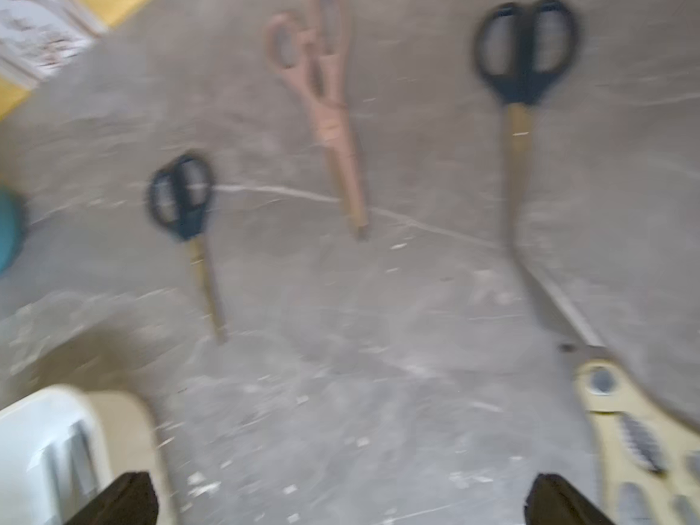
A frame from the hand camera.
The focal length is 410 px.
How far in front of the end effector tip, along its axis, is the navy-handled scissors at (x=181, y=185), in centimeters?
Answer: Approx. 28.9 cm.
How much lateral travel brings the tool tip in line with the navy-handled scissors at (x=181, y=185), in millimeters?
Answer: Maybe 136 mm left.
